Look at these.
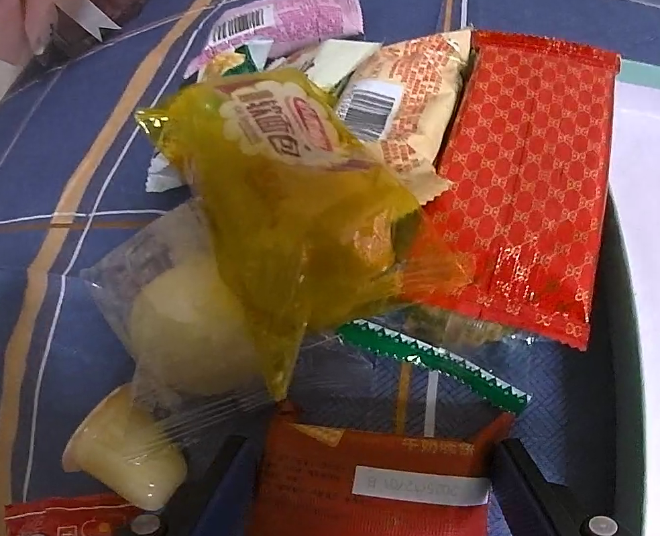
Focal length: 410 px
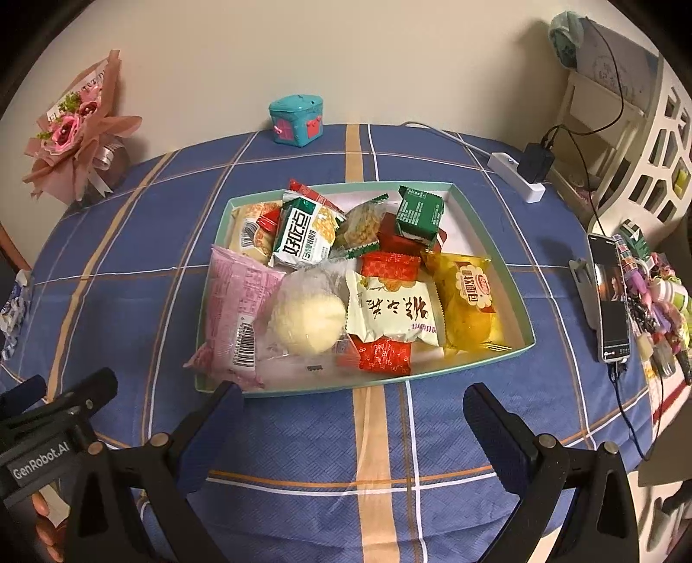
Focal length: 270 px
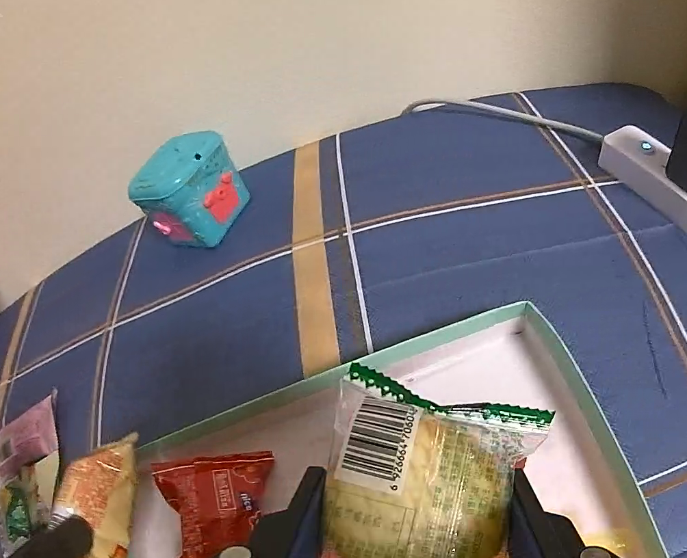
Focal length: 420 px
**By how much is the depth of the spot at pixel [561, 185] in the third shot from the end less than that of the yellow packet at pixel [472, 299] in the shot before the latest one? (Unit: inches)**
3.2 in

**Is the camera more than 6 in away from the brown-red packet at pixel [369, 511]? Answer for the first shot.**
no

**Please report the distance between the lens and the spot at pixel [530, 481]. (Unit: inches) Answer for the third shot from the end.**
3.0 in

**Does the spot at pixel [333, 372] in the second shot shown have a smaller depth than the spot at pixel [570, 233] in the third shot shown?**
yes

